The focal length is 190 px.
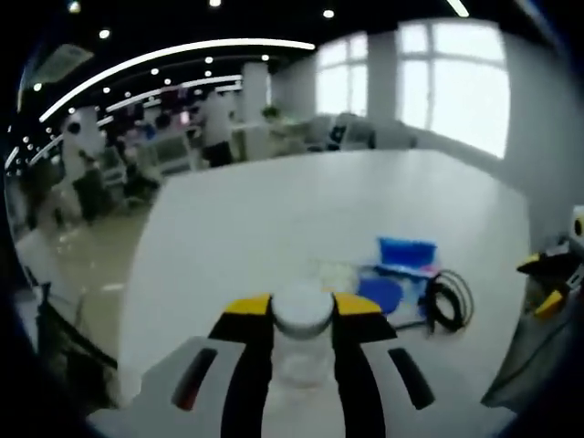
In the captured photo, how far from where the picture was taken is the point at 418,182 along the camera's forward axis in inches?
30.93

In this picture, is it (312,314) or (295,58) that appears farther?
(295,58)

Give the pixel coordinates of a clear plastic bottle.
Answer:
[303, 321]

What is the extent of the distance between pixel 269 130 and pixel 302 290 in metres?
3.195

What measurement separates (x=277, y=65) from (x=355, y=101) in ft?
11.373

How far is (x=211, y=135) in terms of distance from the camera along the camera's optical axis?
87.56 inches

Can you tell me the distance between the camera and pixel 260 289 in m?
0.316

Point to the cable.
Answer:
[449, 301]

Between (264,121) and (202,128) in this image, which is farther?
(264,121)

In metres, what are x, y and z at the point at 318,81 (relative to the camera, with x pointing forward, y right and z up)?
(3.807, 0.440, 3.133)

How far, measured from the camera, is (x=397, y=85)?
7.169 ft

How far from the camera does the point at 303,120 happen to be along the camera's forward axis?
2.985m

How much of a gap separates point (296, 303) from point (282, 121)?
11.071 feet

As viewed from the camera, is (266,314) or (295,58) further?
(295,58)

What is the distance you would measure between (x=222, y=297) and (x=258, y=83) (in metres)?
5.855

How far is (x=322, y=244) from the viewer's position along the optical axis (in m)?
0.426

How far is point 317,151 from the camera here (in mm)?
2426

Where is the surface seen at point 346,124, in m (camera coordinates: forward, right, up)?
(2.329, 0.620, 1.189)

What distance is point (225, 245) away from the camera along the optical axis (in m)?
0.416
